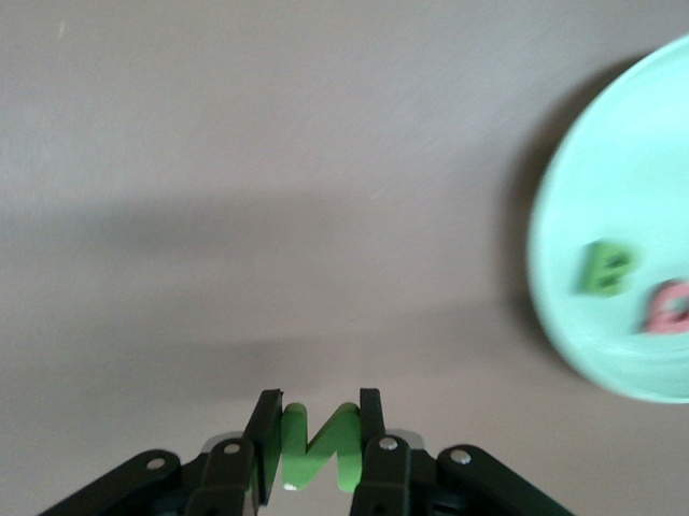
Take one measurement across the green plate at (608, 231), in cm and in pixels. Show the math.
Physical size ~ 15.8 cm
Edges: (608, 88), (608, 387)
Size in the image = 387 - 88 = 299 px
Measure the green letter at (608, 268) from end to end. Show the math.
Physical size ~ 3.0 cm
Edges: (602, 295), (614, 244)
Size in the image = sqrt((614 - 602)**2 + (295 - 244)**2) = 52 px
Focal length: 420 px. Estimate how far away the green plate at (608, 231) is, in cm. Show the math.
Distance from the camera = focal length * physical size / size in the image = 420 * 15.8 / 299 = 22.2 cm
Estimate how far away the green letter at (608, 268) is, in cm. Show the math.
Distance from the camera = focal length * physical size / size in the image = 420 * 3.0 / 52 = 24.2 cm
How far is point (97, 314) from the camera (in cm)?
23.5
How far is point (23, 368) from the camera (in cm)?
24.0
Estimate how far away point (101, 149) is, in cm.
21.6
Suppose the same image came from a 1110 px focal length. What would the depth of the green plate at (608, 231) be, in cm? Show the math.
Distance from the camera = focal length * physical size / size in the image = 1110 * 15.8 / 299 = 58.7 cm
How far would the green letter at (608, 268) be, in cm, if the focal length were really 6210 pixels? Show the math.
Distance from the camera = focal length * physical size / size in the image = 6210 * 3.0 / 52 = 358.3 cm
